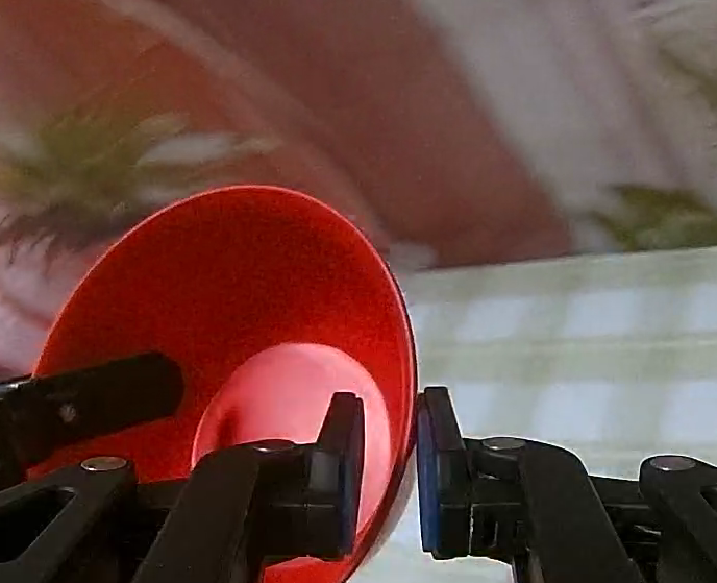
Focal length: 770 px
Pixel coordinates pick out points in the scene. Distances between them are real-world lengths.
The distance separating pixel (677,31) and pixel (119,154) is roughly 38 centimetres.
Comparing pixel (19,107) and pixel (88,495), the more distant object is pixel (19,107).
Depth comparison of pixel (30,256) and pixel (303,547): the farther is pixel (30,256).
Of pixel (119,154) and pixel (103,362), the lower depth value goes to pixel (103,362).
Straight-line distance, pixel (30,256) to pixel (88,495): 66 centimetres.
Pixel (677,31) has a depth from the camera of 34 centimetres.
